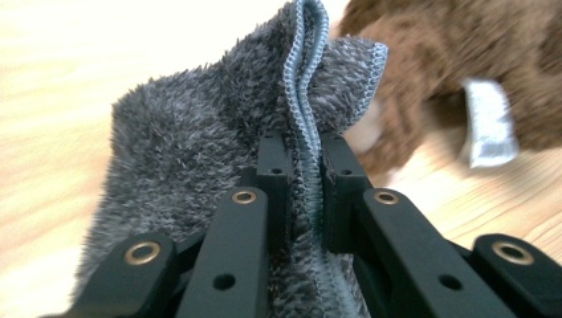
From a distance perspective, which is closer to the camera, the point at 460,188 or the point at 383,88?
the point at 383,88

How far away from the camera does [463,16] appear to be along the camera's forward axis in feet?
0.623

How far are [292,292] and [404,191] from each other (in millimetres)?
141

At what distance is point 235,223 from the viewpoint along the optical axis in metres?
0.066

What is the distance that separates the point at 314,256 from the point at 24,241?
15.2cm

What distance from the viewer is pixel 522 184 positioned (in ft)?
0.729

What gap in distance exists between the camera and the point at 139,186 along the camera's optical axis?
144mm

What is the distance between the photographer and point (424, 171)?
0.214 meters

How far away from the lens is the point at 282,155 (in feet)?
0.308

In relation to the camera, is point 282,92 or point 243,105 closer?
point 282,92

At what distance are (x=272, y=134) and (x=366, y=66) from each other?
0.049 metres

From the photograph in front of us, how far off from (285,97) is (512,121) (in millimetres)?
199

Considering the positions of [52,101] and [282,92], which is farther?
[52,101]

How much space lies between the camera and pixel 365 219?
0.074m

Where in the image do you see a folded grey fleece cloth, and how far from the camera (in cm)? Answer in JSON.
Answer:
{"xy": [200, 147], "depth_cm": 13.8}

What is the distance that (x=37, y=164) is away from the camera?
0.558 feet

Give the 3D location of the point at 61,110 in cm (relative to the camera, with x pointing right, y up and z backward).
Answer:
(-14.9, 3.3, -19.4)

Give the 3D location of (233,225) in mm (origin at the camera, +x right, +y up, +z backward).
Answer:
(-10, -15, -66)
